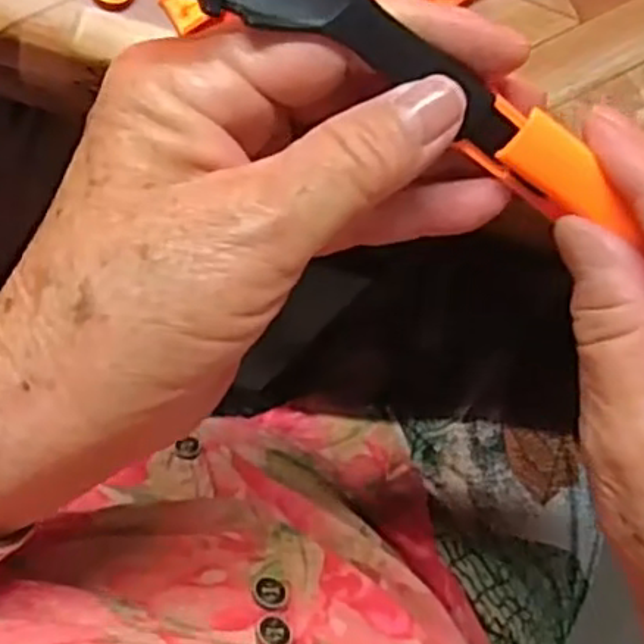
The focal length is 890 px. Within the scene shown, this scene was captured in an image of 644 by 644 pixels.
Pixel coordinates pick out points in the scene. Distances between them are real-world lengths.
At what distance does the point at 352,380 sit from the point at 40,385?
301mm

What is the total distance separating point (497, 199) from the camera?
21.8cm

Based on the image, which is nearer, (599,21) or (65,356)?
(65,356)

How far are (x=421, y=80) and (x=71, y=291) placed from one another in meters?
0.09

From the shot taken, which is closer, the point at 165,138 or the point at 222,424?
the point at 165,138

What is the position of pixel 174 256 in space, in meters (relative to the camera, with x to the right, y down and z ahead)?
(-0.030, -0.013, 0.175)

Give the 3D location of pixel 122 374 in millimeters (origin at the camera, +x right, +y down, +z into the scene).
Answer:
(-41, 10, 180)

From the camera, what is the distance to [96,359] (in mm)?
178

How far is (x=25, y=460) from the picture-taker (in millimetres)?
187

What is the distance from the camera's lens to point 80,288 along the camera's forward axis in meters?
0.18

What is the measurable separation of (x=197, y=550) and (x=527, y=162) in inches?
6.47

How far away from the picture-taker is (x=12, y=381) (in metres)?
0.18

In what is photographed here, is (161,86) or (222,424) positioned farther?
(222,424)

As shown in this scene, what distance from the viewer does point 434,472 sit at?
436 millimetres

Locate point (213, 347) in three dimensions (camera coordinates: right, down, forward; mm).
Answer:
(-22, 5, 183)

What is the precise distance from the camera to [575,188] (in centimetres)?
21.1

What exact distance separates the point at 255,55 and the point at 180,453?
0.22 meters

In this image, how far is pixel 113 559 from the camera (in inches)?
11.35

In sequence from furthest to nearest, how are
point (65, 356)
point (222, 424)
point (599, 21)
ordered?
point (222, 424), point (599, 21), point (65, 356)

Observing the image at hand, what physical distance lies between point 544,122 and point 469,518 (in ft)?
0.86

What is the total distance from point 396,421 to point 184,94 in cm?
28.9

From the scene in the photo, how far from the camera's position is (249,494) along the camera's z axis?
1.210ft

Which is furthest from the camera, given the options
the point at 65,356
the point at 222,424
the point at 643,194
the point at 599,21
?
the point at 222,424
